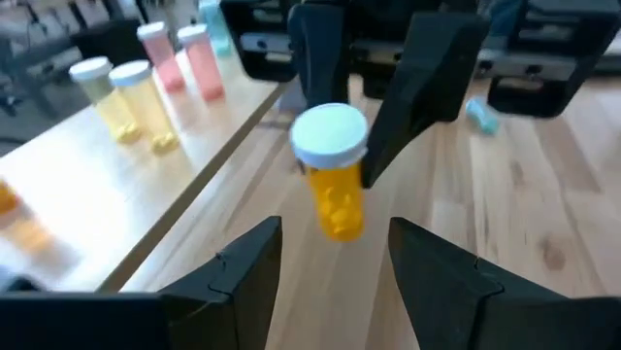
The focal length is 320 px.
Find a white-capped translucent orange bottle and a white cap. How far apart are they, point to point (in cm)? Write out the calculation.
White-capped translucent orange bottle: pixel (130, 77), depth ≈ 20.4 cm
White cap: pixel (331, 126), depth ≈ 11.1 cm
Gap across the image ≈ 13.4 cm
Depth gap = 20.4 − 11.1 = 9.3 cm
Straight-line distance = √(gap across the image² + depth gap²) = √(13.4² + 9.3²) = 16.3 cm
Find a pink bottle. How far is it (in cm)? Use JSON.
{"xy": [151, 32], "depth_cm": 29.9}
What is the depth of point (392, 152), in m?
0.14
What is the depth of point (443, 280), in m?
0.07
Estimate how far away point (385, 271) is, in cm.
30.0
